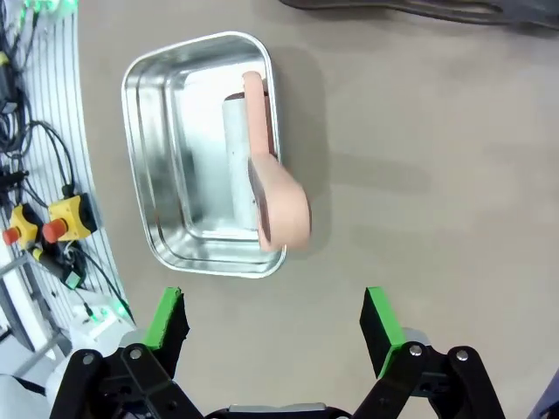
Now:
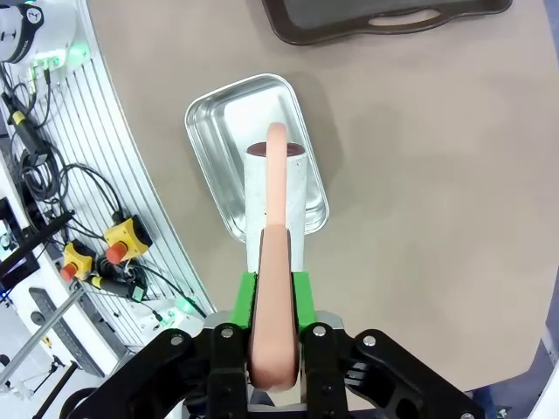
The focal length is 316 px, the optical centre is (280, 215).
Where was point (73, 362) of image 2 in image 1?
[9, 328]
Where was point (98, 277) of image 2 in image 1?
[40, 250]
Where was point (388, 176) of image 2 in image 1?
[382, 220]
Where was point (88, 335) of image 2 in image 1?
[24, 307]
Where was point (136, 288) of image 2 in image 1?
[72, 274]
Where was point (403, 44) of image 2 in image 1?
[444, 42]
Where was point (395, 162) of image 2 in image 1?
[397, 203]
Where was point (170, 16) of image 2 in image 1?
out of view
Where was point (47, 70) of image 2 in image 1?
[37, 13]
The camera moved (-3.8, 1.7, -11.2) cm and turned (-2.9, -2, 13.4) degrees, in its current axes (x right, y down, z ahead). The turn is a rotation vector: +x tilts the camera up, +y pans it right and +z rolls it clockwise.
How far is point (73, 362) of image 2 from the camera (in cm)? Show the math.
Same point in image 1: (9, 328)
Lens distortion: too large to triangulate
Depth by eye ≈ 100.6 cm
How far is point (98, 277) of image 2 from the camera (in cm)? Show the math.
Same point in image 1: (40, 250)
Lens distortion: too large to triangulate
Depth by eye ≈ 74.1 cm
